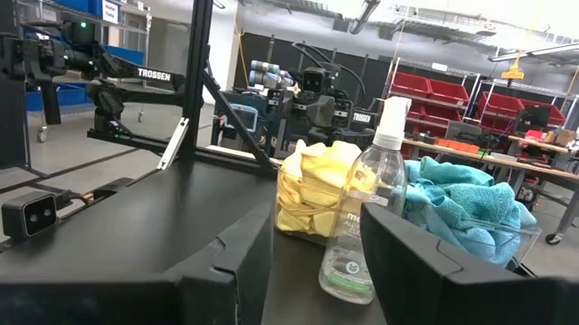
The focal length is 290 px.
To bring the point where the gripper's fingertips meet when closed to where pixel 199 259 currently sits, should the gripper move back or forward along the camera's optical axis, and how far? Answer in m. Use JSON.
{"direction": "back", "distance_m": 0.045}

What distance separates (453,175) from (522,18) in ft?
15.933

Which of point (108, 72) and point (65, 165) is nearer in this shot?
point (108, 72)

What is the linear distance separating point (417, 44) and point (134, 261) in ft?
16.992

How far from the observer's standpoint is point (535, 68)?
4.392 metres

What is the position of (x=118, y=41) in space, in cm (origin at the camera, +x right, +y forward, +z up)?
(-215.0, 361.7, 152.4)

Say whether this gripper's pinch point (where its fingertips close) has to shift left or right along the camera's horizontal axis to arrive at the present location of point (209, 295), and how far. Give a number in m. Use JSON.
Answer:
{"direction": "left", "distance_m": 0.023}

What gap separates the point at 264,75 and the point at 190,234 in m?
2.331

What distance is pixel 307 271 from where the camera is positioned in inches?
16.22

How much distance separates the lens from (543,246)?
2.790 m

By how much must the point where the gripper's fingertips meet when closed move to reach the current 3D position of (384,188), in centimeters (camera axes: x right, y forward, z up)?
(9.5, 22.2, -0.8)

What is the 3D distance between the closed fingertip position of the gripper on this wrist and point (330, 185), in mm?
342

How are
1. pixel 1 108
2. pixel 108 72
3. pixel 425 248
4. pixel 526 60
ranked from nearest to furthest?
pixel 425 248
pixel 108 72
pixel 1 108
pixel 526 60

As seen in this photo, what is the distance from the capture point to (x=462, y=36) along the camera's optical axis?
4418mm

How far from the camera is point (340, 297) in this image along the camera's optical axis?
36.4 centimetres

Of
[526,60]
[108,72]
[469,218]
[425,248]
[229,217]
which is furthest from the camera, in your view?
[526,60]

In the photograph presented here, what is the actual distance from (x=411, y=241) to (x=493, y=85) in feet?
15.855

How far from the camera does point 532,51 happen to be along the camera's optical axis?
4.159 metres

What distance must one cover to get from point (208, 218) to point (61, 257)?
8.06 inches

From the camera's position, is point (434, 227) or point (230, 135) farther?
point (230, 135)

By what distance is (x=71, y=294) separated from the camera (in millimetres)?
34

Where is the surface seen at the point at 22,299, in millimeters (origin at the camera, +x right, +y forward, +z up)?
(-31, 34, -16)

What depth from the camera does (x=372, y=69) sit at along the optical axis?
4067 mm

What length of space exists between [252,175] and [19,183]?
2205 mm

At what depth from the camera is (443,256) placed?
6.7cm

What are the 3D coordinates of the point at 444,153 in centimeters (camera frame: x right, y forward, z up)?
(147.5, 281.6, 10.2)

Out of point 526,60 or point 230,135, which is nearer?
point 230,135
